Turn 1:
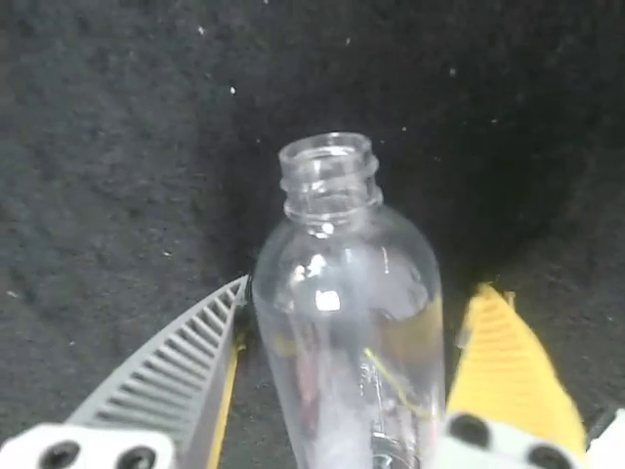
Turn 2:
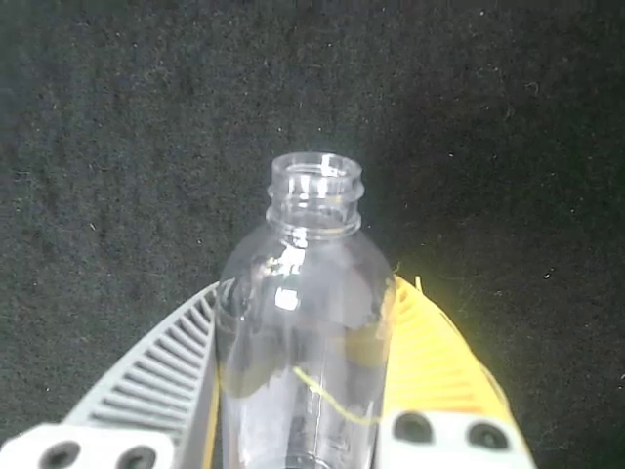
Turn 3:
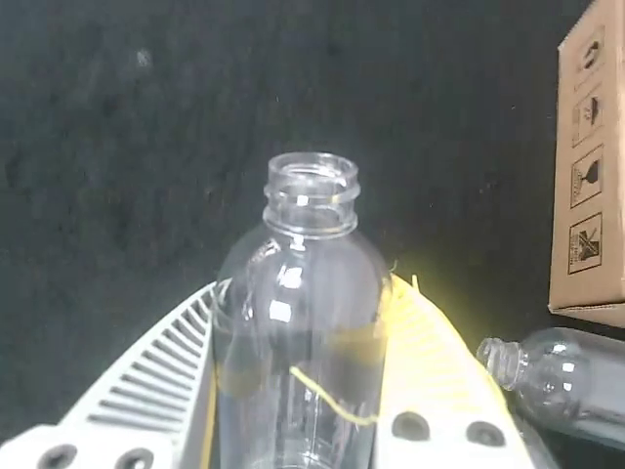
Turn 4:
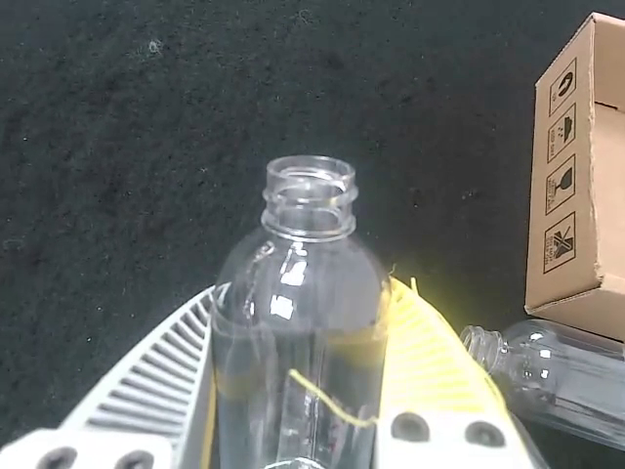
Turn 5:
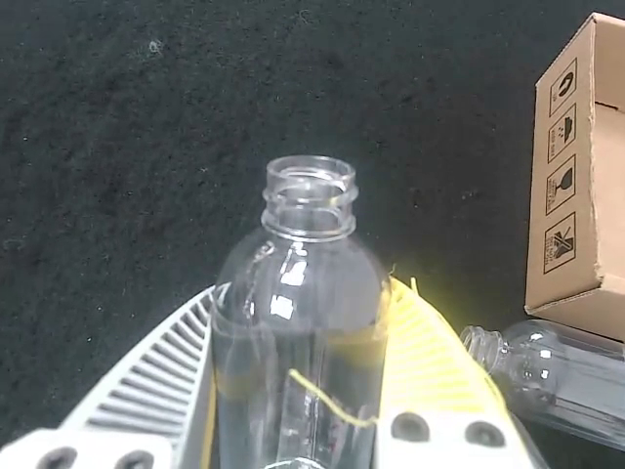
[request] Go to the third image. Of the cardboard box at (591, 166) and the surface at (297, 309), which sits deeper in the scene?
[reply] The cardboard box at (591, 166) lies farther out.
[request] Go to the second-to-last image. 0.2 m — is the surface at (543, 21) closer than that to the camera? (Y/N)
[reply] N
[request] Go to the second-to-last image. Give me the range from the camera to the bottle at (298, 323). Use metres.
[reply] Looks like 0.094 m.
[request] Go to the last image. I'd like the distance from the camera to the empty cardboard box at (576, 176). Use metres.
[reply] Maybe 0.199 m.
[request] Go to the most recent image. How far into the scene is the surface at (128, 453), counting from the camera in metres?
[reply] The camera is 0.071 m from the surface at (128, 453).
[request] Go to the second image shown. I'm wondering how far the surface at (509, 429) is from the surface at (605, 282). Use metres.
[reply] 0.116 m or so.
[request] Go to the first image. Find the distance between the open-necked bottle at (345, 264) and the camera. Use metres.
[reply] Maybe 0.096 m.
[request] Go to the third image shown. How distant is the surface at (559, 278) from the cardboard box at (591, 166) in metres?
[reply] Straight line: 0.051 m.
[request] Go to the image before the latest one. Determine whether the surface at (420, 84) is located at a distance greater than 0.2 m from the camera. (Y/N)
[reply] Y
